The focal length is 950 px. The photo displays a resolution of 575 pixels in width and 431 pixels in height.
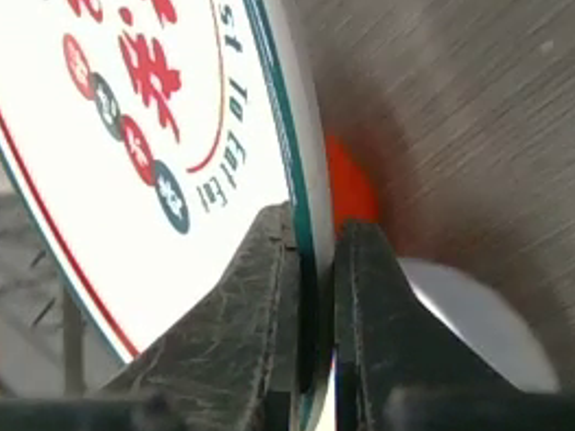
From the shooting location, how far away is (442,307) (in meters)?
0.31

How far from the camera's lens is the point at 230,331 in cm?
9.4

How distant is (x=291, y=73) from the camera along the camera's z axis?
120mm

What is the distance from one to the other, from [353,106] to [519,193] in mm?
104

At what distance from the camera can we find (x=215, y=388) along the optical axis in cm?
8.0

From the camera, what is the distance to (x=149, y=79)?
0.621 feet

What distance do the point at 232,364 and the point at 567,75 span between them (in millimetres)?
268

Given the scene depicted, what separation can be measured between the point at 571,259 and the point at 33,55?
20.0 cm

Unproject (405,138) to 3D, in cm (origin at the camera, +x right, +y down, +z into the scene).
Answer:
(5.1, -3.3, 40.1)

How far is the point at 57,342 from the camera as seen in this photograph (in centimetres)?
77.6

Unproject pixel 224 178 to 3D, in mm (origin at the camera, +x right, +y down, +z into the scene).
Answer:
(-11, -7, 174)

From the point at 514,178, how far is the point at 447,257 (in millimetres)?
52

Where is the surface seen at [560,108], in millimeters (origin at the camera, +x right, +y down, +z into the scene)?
(98, -38, 330)

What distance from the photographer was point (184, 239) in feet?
0.67

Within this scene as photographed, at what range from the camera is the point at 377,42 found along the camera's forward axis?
0.41 meters

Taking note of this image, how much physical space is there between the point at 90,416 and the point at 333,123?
40.9 cm

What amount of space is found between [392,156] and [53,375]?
18.63 inches

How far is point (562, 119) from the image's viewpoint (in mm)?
330
